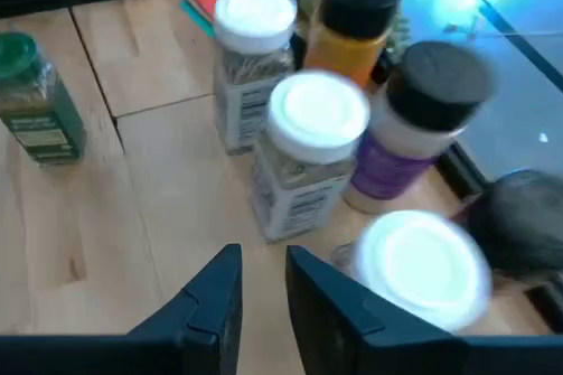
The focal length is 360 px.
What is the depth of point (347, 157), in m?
0.169
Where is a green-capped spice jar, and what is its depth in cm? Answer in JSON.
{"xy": [27, 94], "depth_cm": 25.0}
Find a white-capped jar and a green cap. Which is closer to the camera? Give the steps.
White-capped jar: at (318, 106), depth: about 16.2 cm
Green cap: at (5, 59), depth: about 23.9 cm
Compare the depths: 16.2 < 23.9
Answer: white-capped jar
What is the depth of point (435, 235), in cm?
13.2
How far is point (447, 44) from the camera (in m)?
0.180
